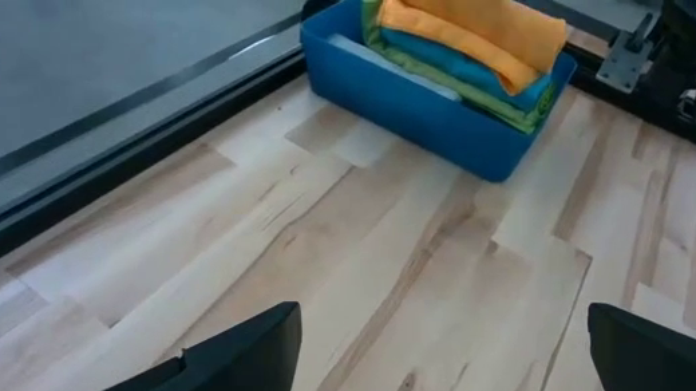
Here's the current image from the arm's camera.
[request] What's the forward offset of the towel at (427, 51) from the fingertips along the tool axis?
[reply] Close to 14.2 inches.
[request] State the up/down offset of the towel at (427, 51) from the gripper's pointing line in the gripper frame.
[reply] Approximately 3.5 inches up.
